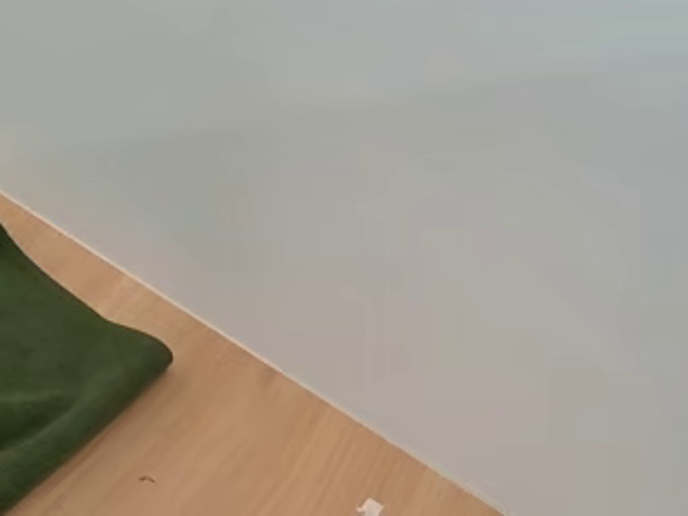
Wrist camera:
Along the viewing direction, how far away is the surface at column 431, row 295? Measure in centimetres. Leave out the unit.
=> 56.0
From where this photo was taken, how far away is the surface at column 379, row 270? Measure in centimetres. Leave out the unit.
=> 56.6
Estimate how far from the lens the surface at column 420, row 362 is. Measure in centimetres. Leave out the unit.
=> 58.7
Report the depth value at the surface at column 615, row 212. Measure in centimetres. Leave out the unit.
=> 49.4
